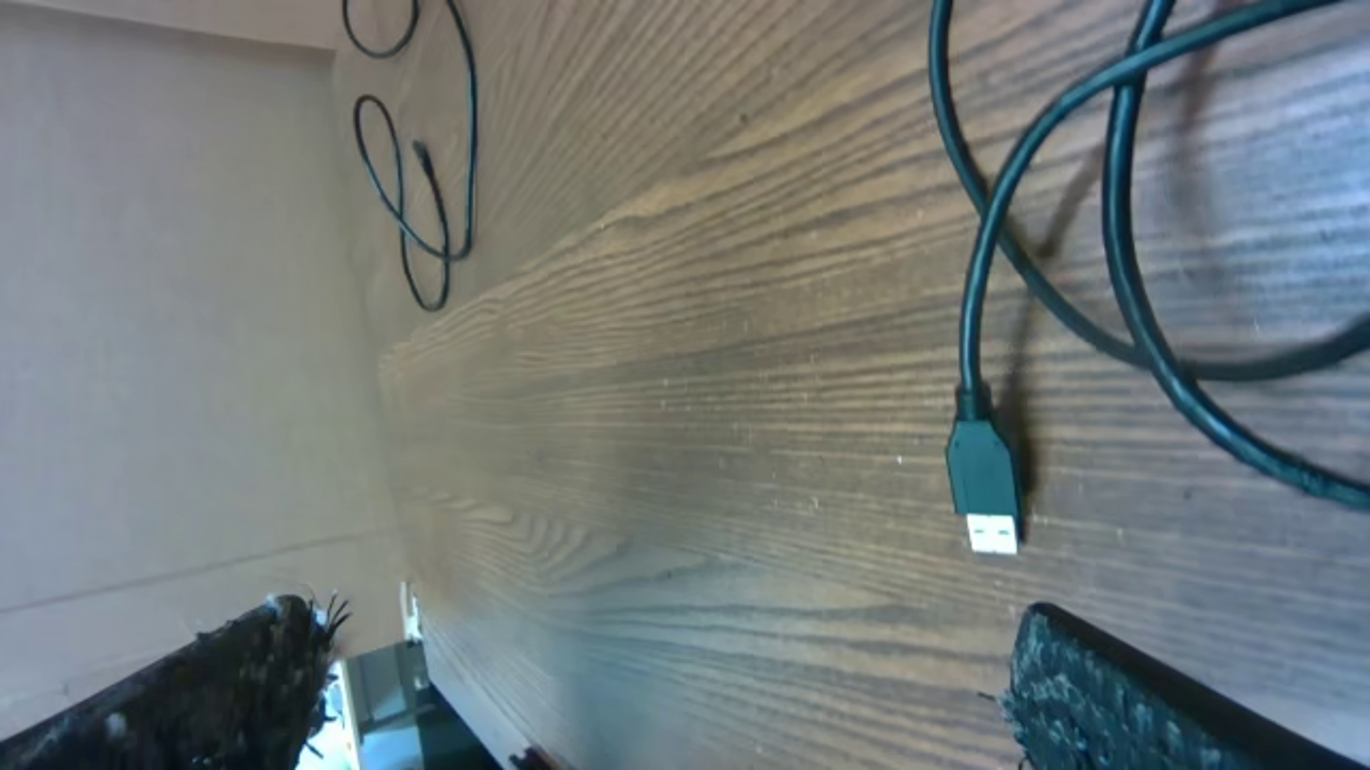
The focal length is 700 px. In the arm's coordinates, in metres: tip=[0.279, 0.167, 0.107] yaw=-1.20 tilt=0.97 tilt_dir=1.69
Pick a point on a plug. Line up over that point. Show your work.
Plug: pixel (983, 482)
Spot straight below the gripper: (1096, 466)
Offset right in the picture ≈ -0.020 m
Offset up in the picture ≈ -0.007 m
Picture right, in the arm's axes = (cos(yaw), sin(yaw)) = (cos(-1.20), sin(-1.20)) = (0.362, -0.932)
Picture up, in the arm's axes = (-sin(yaw), cos(yaw)) = (0.932, 0.362)
Move = offset right × picture right + offset up × picture up = -0.020 × (0.362, -0.932) + (-0.007) × (0.932, 0.362) = (-0.014, 0.016) m
Goal = tip + move = (0.279, 0.167) + (-0.014, 0.016) = (0.265, 0.183) m
Length of the move = √((-0.014)² + 0.016²) = 0.021 m
Already lined up (within 0.02 m)? 0.021 ≥ 0.02, so no
